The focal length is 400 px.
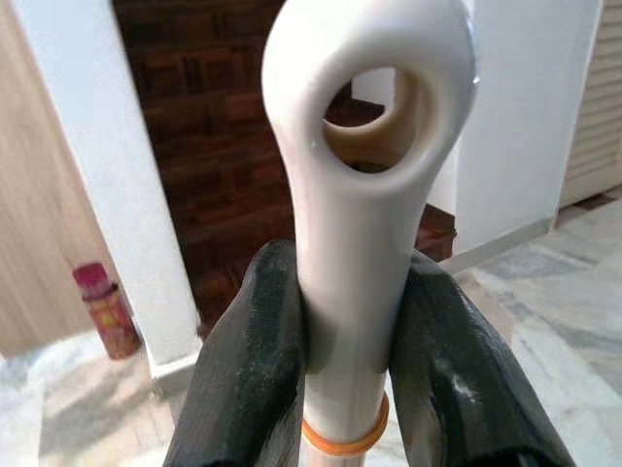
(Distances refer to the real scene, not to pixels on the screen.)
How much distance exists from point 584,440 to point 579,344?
12.52 inches

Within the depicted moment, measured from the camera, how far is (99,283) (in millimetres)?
1132

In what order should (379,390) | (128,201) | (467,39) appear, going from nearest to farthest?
(467,39) < (379,390) < (128,201)

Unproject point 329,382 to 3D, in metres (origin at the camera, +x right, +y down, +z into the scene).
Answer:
(0.003, 0.032, 0.085)

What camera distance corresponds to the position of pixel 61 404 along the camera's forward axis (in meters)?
1.094

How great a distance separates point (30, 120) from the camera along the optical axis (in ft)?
3.445

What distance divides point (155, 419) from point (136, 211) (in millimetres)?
549

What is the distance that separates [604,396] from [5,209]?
163.9 cm

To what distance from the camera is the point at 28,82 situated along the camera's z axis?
1.014 metres

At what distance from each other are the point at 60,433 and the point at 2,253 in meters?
0.547

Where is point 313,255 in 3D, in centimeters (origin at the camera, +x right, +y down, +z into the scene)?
(0.0, 0.4, 6.7)

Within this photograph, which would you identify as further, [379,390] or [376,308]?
[379,390]

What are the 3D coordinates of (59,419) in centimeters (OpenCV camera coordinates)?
(-68.2, 50.1, 105.0)

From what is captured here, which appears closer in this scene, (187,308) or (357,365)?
(357,365)

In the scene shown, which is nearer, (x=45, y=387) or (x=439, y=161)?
(x=439, y=161)

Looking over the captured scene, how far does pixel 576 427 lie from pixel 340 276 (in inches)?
42.70

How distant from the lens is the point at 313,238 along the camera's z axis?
6.5cm

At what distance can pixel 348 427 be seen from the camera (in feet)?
0.313

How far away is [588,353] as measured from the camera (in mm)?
1066

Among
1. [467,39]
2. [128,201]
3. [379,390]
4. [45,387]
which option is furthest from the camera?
[45,387]

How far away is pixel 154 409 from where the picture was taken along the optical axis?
104.4 cm

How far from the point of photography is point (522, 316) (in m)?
1.219

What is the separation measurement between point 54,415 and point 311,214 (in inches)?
51.93
